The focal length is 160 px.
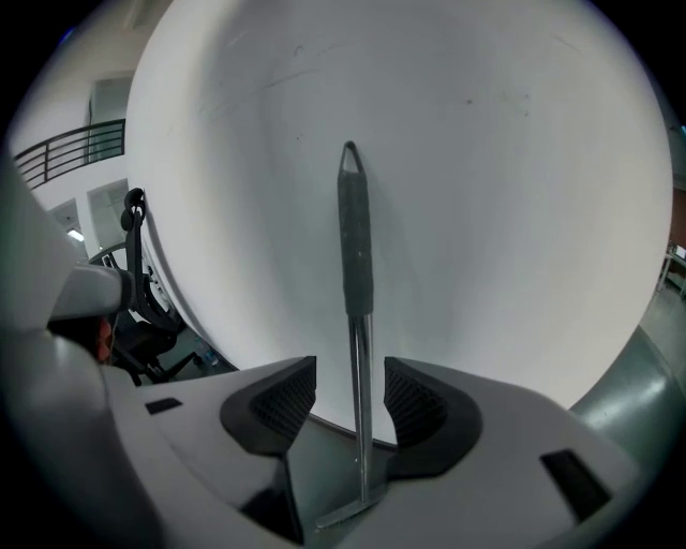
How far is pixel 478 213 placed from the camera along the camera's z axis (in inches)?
3.76

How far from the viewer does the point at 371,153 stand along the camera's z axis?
0.11 metres
